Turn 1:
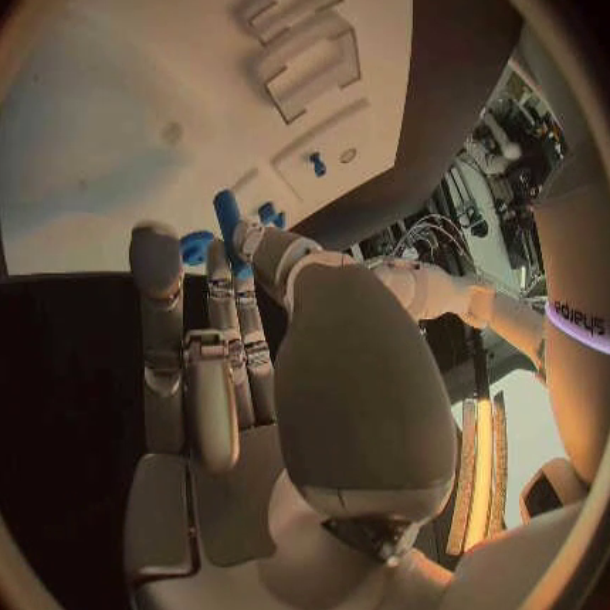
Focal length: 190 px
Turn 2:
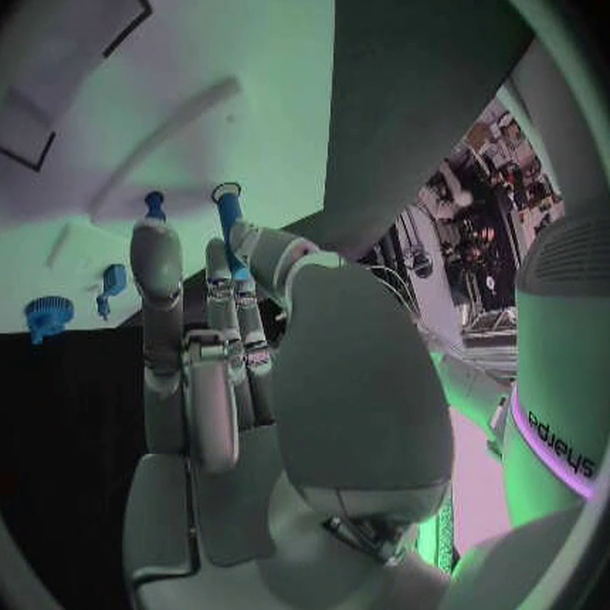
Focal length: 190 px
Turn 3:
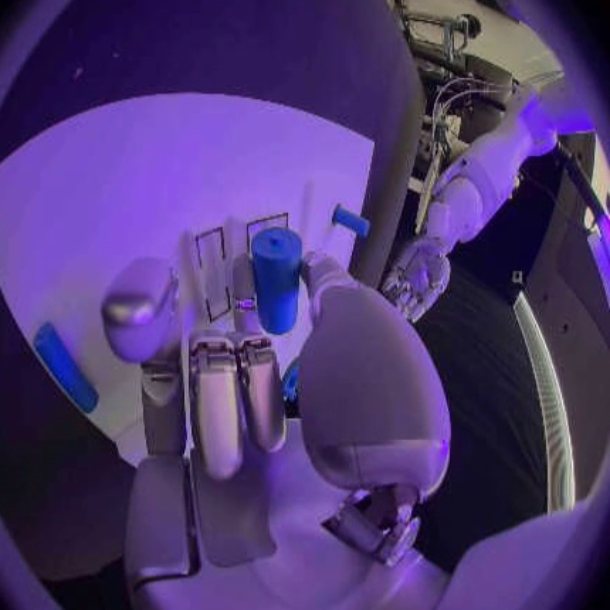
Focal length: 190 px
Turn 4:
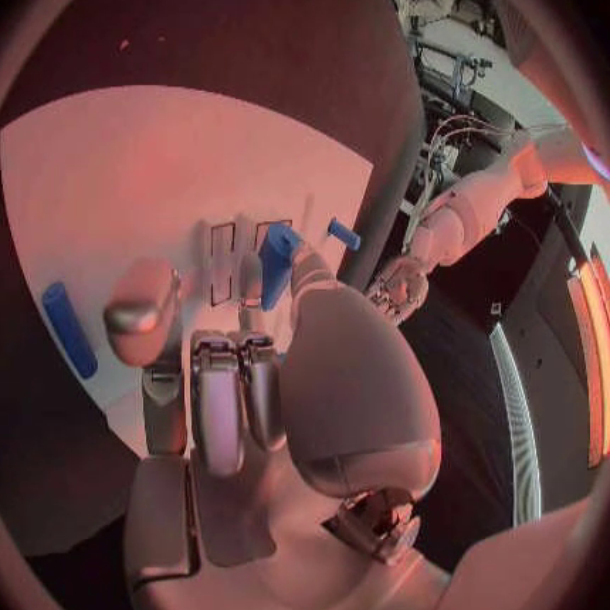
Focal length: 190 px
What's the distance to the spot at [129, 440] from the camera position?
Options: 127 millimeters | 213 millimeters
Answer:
127 millimeters
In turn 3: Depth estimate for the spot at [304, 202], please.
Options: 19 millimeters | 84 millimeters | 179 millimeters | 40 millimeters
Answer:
179 millimeters
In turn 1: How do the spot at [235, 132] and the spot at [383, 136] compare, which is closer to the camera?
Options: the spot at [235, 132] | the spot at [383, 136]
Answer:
the spot at [235, 132]
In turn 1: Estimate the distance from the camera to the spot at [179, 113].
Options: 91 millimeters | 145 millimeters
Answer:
91 millimeters
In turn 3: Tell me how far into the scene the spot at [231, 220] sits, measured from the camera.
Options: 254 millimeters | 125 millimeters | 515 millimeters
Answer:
125 millimeters
